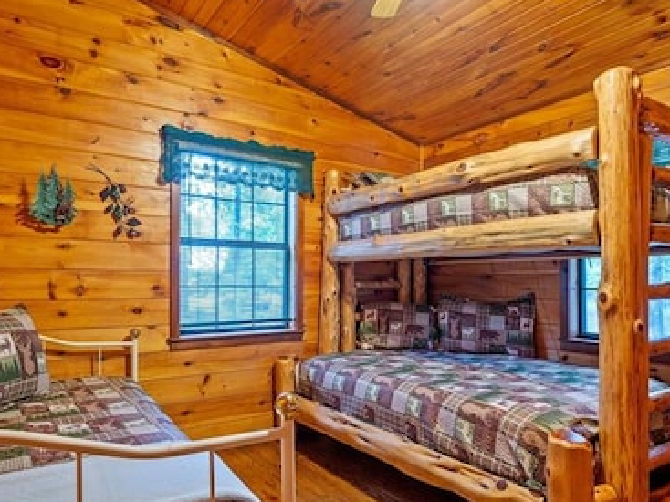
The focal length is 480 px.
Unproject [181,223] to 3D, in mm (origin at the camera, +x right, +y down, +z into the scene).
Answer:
(-961, -161, 2983)

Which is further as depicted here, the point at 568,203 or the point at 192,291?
the point at 192,291

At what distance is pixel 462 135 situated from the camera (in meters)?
3.71

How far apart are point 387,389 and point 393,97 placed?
82.3 inches

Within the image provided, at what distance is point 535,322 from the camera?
3.11m

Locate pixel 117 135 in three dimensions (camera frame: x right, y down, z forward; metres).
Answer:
(-1.24, -0.64, 2.75)

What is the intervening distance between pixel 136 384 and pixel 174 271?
2.52 ft

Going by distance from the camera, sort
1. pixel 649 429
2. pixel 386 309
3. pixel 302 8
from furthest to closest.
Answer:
pixel 386 309 > pixel 302 8 > pixel 649 429

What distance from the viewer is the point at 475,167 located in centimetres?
222

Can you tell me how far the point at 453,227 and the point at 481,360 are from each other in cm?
96

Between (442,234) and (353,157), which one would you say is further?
(353,157)

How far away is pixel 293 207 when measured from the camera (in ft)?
11.1

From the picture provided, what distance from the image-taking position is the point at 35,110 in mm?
2550

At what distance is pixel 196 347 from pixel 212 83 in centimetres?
167

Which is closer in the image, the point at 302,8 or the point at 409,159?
the point at 302,8

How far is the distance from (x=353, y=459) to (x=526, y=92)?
2.52 m

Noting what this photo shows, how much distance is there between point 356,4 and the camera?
2.64 m

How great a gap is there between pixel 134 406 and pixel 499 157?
6.12 feet

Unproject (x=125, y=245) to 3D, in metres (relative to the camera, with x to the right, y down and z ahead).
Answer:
(-1.21, -0.02, 2.73)

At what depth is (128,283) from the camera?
2.74 meters

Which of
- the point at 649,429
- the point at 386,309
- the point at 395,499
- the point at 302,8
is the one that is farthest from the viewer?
the point at 386,309

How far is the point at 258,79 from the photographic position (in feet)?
10.8

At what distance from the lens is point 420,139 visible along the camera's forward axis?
3933 millimetres
